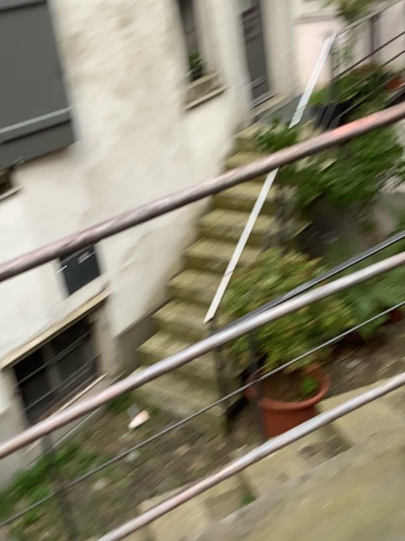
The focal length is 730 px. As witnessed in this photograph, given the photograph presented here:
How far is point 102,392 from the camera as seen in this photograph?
1415 millimetres

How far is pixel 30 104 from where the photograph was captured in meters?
4.89

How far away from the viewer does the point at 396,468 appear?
1917 millimetres

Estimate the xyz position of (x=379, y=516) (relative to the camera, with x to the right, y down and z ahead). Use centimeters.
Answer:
(42, 59, 180)

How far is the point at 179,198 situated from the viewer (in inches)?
54.7

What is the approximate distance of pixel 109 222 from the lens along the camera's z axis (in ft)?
4.54

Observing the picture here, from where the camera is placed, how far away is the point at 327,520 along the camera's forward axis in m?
1.82

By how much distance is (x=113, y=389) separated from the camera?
1411 mm

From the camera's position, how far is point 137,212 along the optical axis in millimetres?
1438

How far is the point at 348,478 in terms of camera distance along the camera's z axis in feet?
6.30
